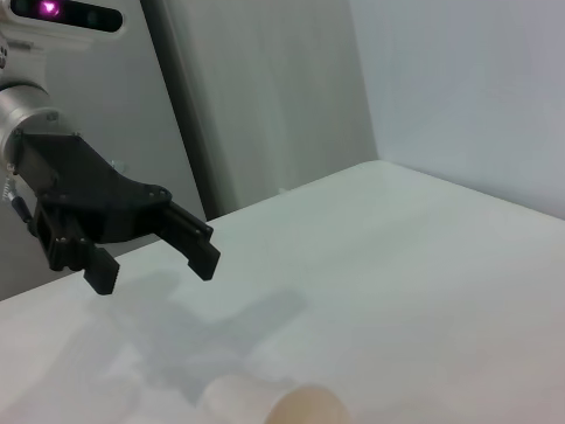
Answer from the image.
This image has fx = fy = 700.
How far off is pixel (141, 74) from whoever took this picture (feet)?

About 7.7 feet from the camera.

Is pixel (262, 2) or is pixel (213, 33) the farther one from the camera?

Pixel (213, 33) is more distant.

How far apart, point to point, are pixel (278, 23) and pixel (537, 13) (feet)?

roughly 3.3 feet

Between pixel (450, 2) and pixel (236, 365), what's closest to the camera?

Pixel (236, 365).

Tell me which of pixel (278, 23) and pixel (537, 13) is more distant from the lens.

Pixel (278, 23), I'd say.

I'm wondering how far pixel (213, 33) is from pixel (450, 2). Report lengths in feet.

About 4.3 feet apart.

